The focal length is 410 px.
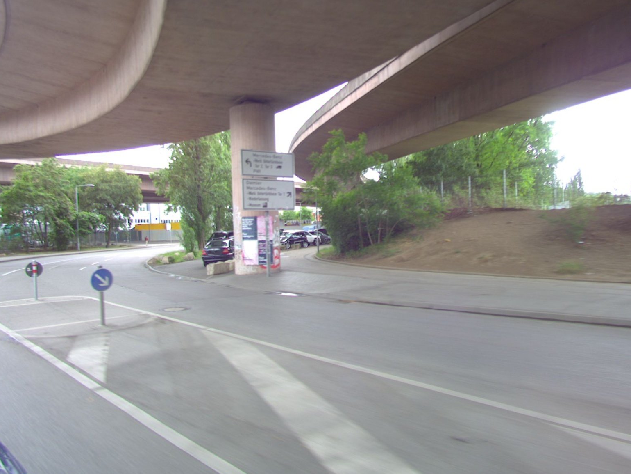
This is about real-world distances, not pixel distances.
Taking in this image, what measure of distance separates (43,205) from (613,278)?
52698 millimetres

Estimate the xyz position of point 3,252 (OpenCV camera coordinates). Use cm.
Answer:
(-3461, 163, 4502)

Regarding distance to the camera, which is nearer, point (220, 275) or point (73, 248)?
point (220, 275)

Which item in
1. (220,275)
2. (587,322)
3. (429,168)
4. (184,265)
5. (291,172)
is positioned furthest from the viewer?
(429,168)

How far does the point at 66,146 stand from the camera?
28.2 metres

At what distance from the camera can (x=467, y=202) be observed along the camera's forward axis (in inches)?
918

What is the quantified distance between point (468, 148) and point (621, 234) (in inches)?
933

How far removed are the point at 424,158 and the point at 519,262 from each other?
32.1 metres

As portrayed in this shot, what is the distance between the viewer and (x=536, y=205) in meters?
21.2

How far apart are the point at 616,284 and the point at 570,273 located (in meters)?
1.90

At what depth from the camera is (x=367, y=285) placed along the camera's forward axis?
12.4m

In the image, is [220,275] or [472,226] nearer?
[220,275]

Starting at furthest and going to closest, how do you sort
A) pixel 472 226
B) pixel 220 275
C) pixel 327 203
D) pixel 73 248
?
pixel 73 248, pixel 327 203, pixel 472 226, pixel 220 275

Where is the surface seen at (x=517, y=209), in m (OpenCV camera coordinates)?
(10.60, -1.40, 21.54)

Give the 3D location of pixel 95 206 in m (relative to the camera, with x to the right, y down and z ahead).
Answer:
(-31.97, -4.31, 59.15)

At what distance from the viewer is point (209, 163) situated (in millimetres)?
38257

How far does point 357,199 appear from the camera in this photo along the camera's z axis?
23.1m

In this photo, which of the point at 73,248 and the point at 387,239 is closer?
the point at 387,239

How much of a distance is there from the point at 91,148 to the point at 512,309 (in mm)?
30583

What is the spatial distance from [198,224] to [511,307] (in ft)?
108

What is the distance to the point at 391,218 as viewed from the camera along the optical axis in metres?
24.2

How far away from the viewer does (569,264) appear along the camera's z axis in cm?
1246

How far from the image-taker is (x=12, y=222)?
45.9 metres
